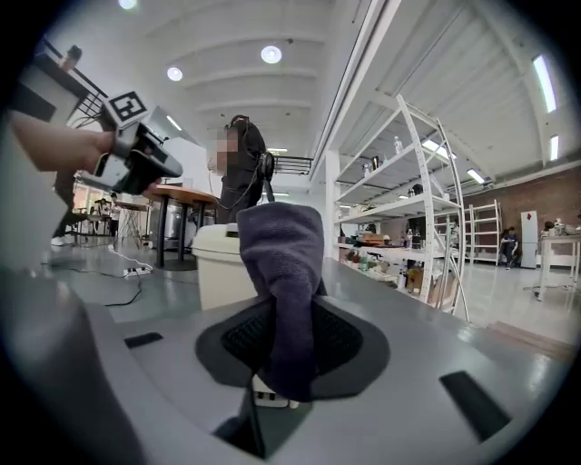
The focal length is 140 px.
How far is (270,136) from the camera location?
20.438 feet

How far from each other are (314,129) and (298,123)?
82.7 centimetres

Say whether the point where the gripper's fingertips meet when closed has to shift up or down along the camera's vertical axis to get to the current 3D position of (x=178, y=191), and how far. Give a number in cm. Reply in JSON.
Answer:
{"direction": "up", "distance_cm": 37.4}

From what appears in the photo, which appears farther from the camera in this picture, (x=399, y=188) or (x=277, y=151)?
(x=277, y=151)

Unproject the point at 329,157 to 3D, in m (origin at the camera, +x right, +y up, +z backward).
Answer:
(0.839, 1.561, -2.747)

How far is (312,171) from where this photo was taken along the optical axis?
432.5 centimetres

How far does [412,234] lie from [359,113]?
1.952 meters

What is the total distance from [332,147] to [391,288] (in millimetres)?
2825

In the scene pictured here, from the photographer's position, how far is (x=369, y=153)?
154.3 centimetres

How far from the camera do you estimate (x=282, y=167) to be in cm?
548.5

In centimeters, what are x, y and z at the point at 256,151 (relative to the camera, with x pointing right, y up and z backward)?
(-32.1, 71.1, -113.8)

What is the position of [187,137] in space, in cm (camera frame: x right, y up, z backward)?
(-522.2, 458.4, -513.3)

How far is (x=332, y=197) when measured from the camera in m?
2.636

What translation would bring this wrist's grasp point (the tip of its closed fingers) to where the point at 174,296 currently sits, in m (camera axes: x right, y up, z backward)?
(-0.671, -0.340, -0.499)

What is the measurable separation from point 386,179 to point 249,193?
1.561 m

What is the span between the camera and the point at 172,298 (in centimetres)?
58.1

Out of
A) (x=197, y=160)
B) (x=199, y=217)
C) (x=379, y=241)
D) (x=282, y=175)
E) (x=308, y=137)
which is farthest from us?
(x=308, y=137)

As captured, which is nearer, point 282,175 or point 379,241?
point 379,241

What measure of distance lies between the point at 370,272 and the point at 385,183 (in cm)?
123.0

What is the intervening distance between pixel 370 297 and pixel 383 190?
5.412 feet

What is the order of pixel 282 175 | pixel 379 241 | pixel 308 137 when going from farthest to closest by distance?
1. pixel 308 137
2. pixel 282 175
3. pixel 379 241

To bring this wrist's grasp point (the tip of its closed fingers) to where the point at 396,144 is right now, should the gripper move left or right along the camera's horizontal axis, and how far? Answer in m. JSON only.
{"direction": "right", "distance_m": 0.983}

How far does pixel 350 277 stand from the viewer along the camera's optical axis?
4.274 ft

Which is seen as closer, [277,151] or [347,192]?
[347,192]

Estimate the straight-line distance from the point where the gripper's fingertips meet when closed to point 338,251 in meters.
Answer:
2.655

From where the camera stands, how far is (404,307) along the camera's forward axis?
0.596 metres

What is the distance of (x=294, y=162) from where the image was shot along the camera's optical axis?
215.15 inches
